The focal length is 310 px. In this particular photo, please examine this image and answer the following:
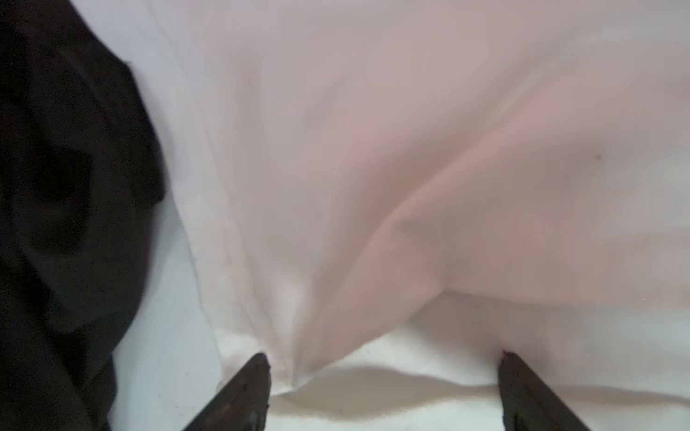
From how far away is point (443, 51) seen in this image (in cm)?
7.5

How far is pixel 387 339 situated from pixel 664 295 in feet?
0.250

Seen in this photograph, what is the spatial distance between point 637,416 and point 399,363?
0.069 m

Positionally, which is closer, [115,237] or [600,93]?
[600,93]

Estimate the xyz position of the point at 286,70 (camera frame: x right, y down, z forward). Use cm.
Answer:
(-1.6, -3.9, 9.0)

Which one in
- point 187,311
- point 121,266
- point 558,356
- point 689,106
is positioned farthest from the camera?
point 187,311

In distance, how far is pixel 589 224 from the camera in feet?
0.246

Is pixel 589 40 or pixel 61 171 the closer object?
pixel 589 40

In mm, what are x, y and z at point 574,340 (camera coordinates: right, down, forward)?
(65, 33, 83)

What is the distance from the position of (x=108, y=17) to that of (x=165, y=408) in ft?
0.467

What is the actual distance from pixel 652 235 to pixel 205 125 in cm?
13.0

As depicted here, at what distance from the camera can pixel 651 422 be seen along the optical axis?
0.268 ft

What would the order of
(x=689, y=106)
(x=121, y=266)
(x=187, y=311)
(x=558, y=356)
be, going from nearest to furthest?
(x=689, y=106) → (x=558, y=356) → (x=121, y=266) → (x=187, y=311)

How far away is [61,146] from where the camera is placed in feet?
0.301

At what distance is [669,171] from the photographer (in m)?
0.066

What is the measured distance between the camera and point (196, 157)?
0.108m

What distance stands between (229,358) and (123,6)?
4.53 inches

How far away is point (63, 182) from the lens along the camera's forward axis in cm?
9.4

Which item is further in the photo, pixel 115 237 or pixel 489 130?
pixel 115 237

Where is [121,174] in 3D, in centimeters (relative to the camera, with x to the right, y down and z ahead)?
(-6.0, -1.1, 9.3)

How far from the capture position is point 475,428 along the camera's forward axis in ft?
0.328

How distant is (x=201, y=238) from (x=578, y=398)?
0.129 m

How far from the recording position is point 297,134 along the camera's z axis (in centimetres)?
9.4
